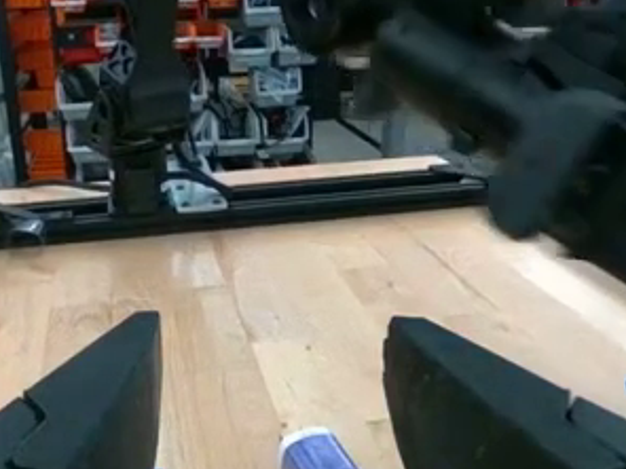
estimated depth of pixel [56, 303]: 0.516 m
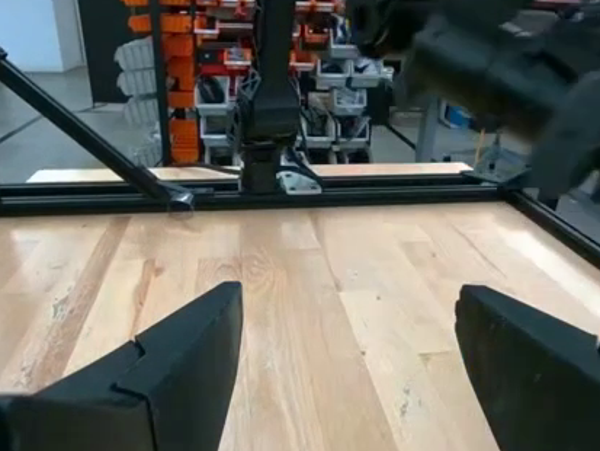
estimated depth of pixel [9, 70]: 0.534 m
